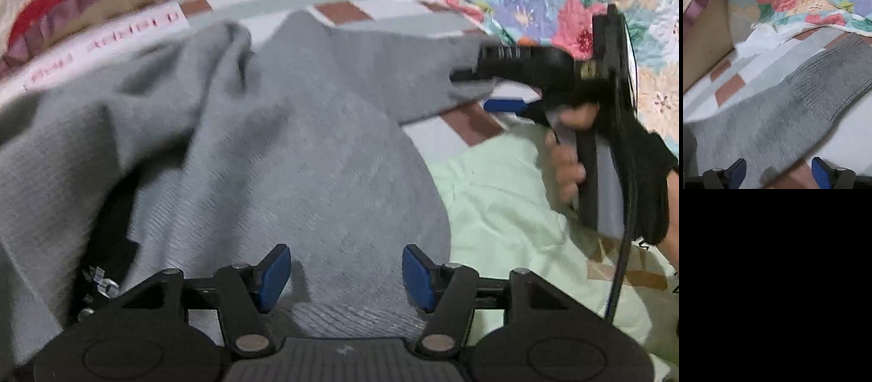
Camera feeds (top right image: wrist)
The camera depth at the beige headboard panel at (702,45) is 46.7 cm.
Along the camera's viewing axis, pixel (725,70) is 40.3 cm out.
Along the camera's viewing axis, pixel (845,98) is 17.9 cm out.
From the viewpoint of this photo, pixel (853,138) is 14.9 cm away.
Pixel (795,9) sits 43.1 cm from the camera.
